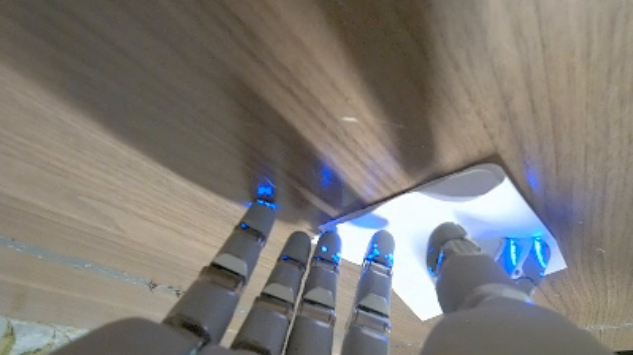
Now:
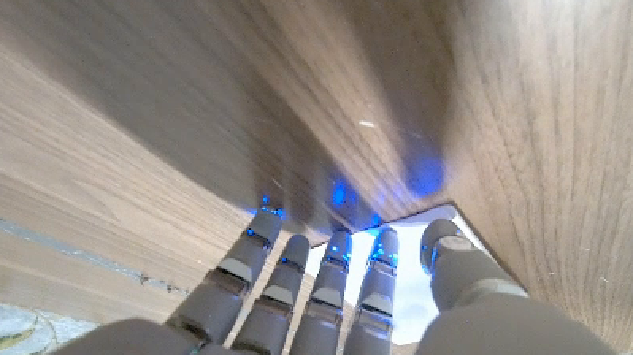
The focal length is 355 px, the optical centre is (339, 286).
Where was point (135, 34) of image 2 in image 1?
[124, 55]
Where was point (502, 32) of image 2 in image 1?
[467, 21]
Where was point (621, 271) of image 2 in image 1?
[616, 241]
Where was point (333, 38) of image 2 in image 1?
[309, 42]
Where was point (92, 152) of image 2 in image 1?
[94, 169]
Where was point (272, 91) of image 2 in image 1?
[256, 96]
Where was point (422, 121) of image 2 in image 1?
[402, 111]
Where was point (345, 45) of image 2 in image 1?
[320, 47]
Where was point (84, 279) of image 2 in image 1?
[96, 291]
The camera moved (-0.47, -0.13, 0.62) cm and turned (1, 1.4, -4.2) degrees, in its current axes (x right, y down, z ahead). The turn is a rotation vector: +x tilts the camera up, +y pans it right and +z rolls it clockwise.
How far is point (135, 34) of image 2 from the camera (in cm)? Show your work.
Match in image 1: (124, 55)
Lens distortion: small, but non-square pixels can throw off triangulation
Depth ≈ 9.8 cm
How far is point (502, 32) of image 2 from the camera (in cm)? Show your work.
Match in image 1: (467, 21)
Lens distortion: small, but non-square pixels can throw off triangulation
Depth ≈ 9.0 cm
